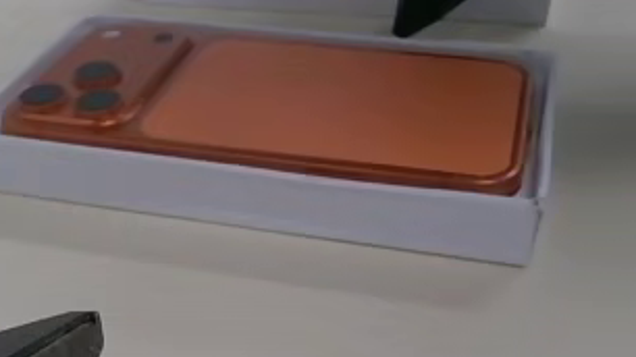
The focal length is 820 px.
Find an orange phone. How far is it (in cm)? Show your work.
Pixel: (215, 102)
Edges: (36, 76), (528, 131)
Span in pixels = √((528 - 36)² + (131 - 76)²) = 495 px
Physical span ≈ 15.3 cm
Depth = focal length · physical span / span in pixels = 820 · 15.3 / 495 = 25.3 cm
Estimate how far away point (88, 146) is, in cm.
23.7
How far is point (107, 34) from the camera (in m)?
0.28
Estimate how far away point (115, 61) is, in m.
0.27
